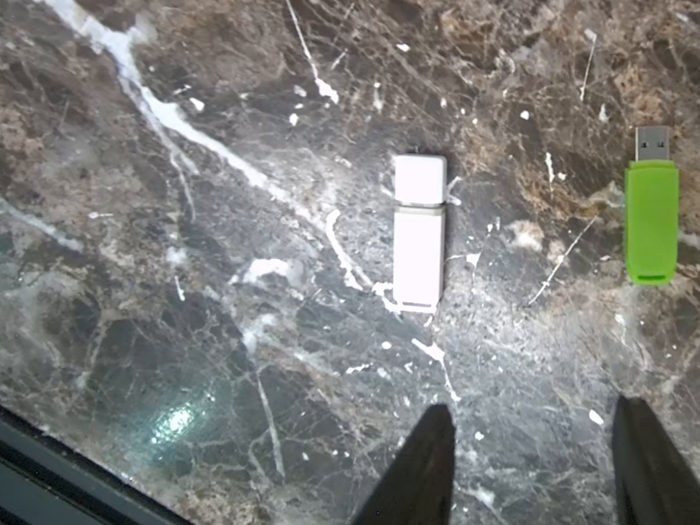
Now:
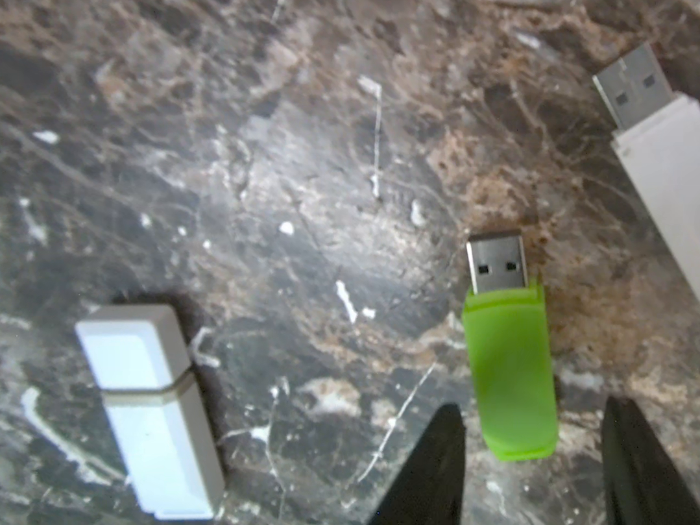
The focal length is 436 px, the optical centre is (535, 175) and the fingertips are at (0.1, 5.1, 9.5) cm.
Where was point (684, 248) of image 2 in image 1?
out of view
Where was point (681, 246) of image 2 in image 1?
out of view
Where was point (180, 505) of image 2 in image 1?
[419, 296]
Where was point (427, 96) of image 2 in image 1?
[621, 43]
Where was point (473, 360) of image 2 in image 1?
[630, 205]
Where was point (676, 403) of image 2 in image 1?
out of view
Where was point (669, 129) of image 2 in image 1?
out of view
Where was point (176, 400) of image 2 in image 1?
[440, 216]
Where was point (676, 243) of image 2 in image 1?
out of view
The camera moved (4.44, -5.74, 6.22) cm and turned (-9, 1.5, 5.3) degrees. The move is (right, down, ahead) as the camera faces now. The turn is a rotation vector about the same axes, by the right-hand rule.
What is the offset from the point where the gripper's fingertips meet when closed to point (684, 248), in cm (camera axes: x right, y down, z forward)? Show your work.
Same point in image 1: out of view, so can't triangulate
Depth ≈ 9.1 cm
Right of the camera = (x - centre x) · depth / focal length = (684 - 535) · 9.1 / 436 = 3.1 cm
Down from the camera = (y - centre y) · depth / focal length = (248 - 175) · 9.1 / 436 = 1.5 cm
Offset = (right, down, depth) - fingertips = (3.1, 1.5, 9.1) - (0.1, 5.1, 9.5) = (3.0, -3.6, -0.4) cm
If I closed now, would that point be between the fingertips? no
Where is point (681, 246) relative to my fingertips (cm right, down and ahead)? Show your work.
Same point in image 1: out of view, so can't triangulate
Depth ≈ 9.1 cm
Right of the camera = (x - centre x) · depth / focal length = (681 - 535) · 9.1 / 436 = 3.0 cm
Down from the camera = (y - centre y) · depth / focal length = (246 - 175) · 9.1 / 436 = 1.5 cm
Offset = (right, down, depth) - fingertips = (3.0, 1.5, 9.1) - (0.1, 5.1, 9.5) = (2.9, -3.6, -0.4) cm
If I closed now, would that point be between the fingertips? no
